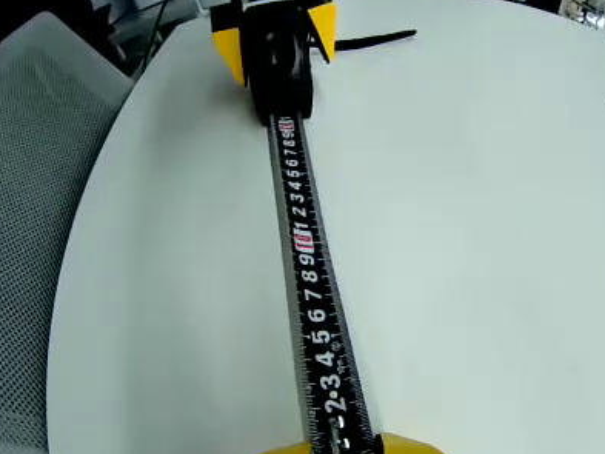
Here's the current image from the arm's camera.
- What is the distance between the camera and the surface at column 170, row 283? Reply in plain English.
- The estimated depth of the surface at column 170, row 283 from the camera is 16.8 centimeters.
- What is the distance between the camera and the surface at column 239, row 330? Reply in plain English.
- The estimated depth of the surface at column 239, row 330 from the camera is 14.6 centimeters.
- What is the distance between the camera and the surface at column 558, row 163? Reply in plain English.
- The estimated depth of the surface at column 558, row 163 from the camera is 18.6 centimeters.
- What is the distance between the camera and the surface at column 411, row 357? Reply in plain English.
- The estimated depth of the surface at column 411, row 357 from the camera is 12.6 centimeters.
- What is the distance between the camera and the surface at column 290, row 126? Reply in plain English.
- The estimated depth of the surface at column 290, row 126 from the camera is 21.8 centimeters.
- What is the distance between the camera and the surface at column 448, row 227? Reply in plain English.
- The estimated depth of the surface at column 448, row 227 from the camera is 16.3 centimeters.
